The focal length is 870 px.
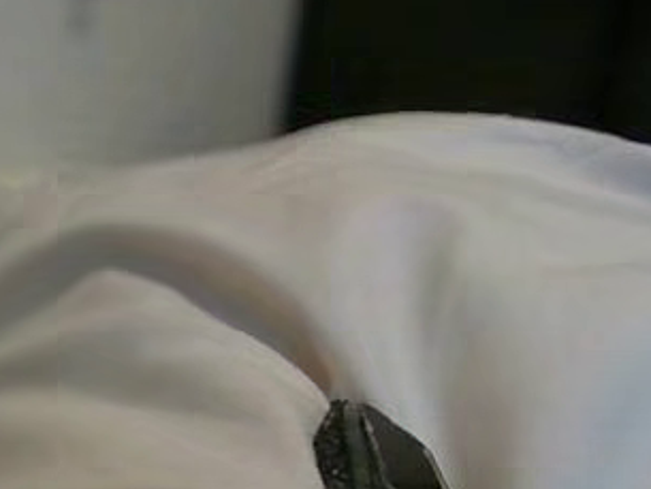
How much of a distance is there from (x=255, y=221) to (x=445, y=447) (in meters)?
0.048

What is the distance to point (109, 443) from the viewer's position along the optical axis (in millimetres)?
92

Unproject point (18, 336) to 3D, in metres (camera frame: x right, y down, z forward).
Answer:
(-0.047, 0.014, 0.129)

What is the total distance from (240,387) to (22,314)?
5.7 cm

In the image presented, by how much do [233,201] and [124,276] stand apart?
0.025 m

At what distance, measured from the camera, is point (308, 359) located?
11.2cm

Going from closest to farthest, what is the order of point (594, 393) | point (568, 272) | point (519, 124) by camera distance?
point (594, 393), point (568, 272), point (519, 124)

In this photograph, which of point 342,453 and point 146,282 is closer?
point 342,453

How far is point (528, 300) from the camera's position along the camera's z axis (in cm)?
13.0

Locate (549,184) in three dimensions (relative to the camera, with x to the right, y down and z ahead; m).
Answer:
(0.044, -0.012, 0.185)

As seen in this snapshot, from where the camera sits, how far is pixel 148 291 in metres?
0.123

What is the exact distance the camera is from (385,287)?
0.424ft

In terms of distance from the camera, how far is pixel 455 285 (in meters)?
0.134

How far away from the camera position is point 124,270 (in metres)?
0.131

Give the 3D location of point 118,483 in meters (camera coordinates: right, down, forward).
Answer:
(-0.020, 0.023, 0.082)

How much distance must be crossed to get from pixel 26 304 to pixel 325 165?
62mm

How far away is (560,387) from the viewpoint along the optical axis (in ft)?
0.370

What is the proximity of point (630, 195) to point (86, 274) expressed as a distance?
0.111 meters

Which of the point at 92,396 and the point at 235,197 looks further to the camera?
the point at 235,197

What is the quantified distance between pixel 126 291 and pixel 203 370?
0.099ft

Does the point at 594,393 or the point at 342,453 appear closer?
the point at 342,453

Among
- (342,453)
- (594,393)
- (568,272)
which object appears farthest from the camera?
(568,272)

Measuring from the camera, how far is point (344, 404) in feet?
0.323
